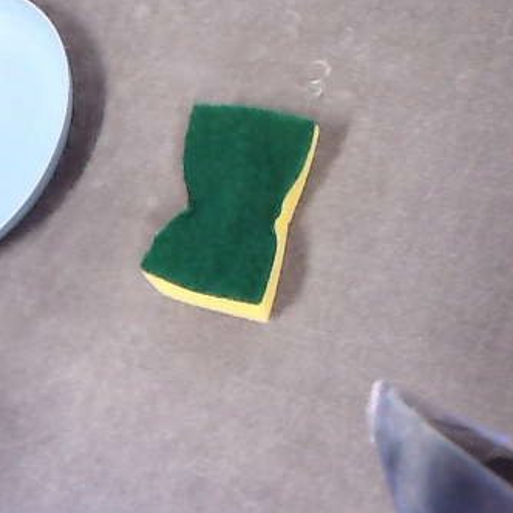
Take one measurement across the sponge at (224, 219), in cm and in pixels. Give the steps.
Physical size ≈ 10.3 cm
Endpoints: (201, 306), (255, 108)
Apparent size = √((255 − 201)² + (306 − 108)²) = 205 px
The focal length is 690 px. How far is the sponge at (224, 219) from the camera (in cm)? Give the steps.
Distance from the camera = focal length × physical size ÷ apparent size = 690 × 10.3 ÷ 205 = 34.7 cm
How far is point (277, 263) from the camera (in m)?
0.338
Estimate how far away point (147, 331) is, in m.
0.375
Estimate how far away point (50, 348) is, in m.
0.395
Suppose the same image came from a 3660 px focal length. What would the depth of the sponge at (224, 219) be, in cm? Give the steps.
Distance from the camera = focal length × physical size ÷ apparent size = 3660 × 10.3 ÷ 205 = 183.9 cm
